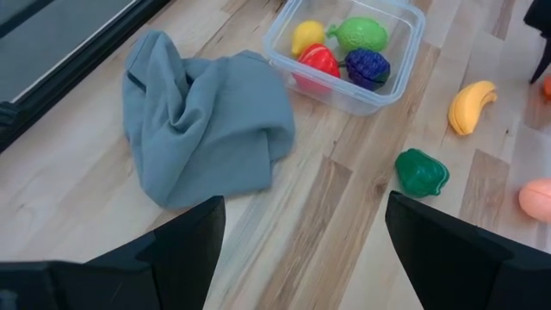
The dark green vegetable sits 301 mm from the camera.
Horizontally, the red fruit at [316, 57] is offset from the gripper to the right.
The alignment correction needed for the banana at [477, 94] in the gripper's own frame is 250 mm right and 11 mm up.
